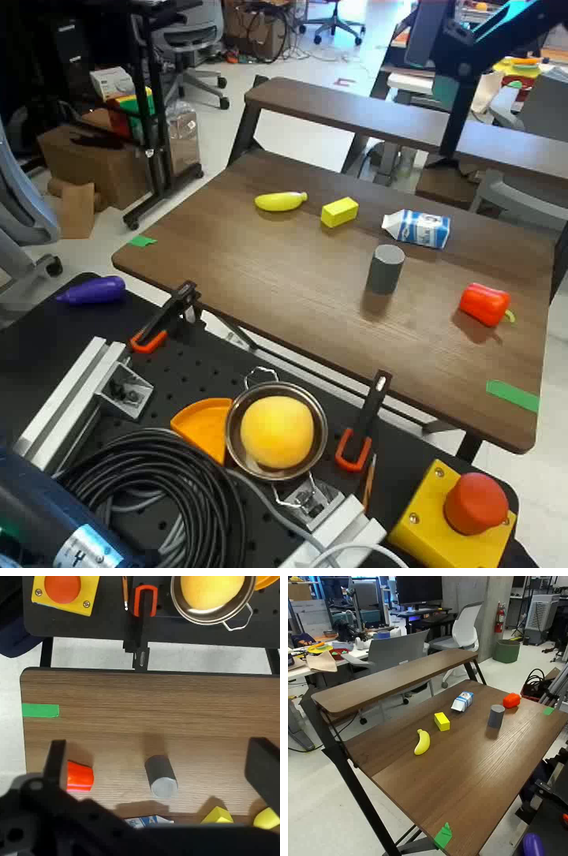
in the picture how much farther away the block at <218, 815> is than the surface at <75, 597>
Report lengths in millimeters. -> approximately 205 millimetres
What's the depth of the surface at <34, 660> in this frame (millimeters)? -> approximately 1287 millimetres
Give me the range from the camera to the surface at <107, 695>. Report lengths in millimeters. -> approximately 537 millimetres
how far is the block at <218, 815> from the surface at <226, 722> in real life
Report lengths in millimeters. -> approximately 198 millimetres
Estimate the distance from the camera to the surface at <181, 748>. Report lengths in millimeters. -> approximately 599 millimetres
I want to know how far the surface at <208, 802> is from the camera. Report lengths in millimeters. -> approximately 666 millimetres
